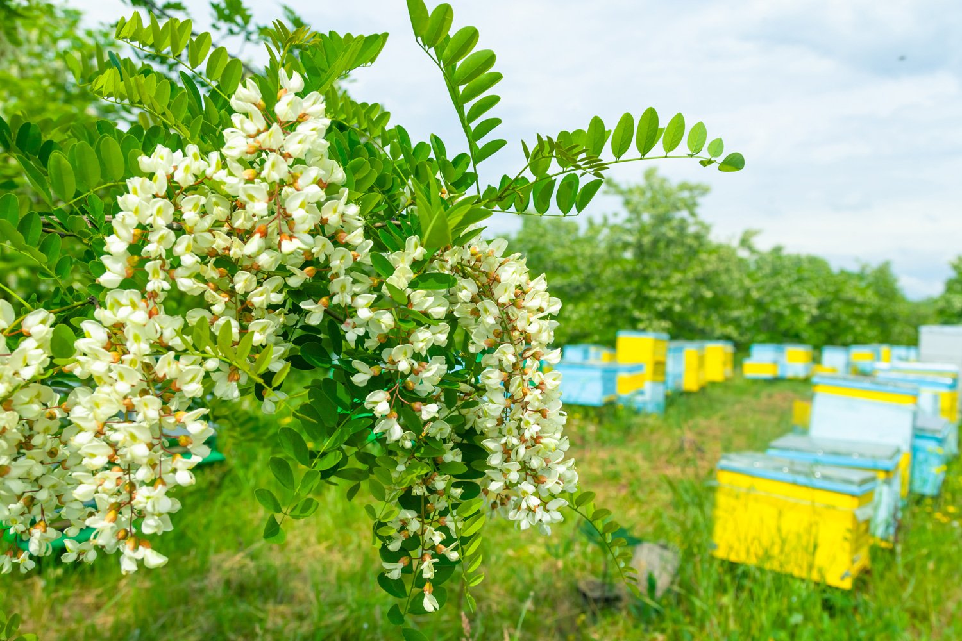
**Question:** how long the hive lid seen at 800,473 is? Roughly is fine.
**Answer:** 0.5 meters

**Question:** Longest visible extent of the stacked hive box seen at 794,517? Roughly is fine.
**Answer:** 0.5 meters

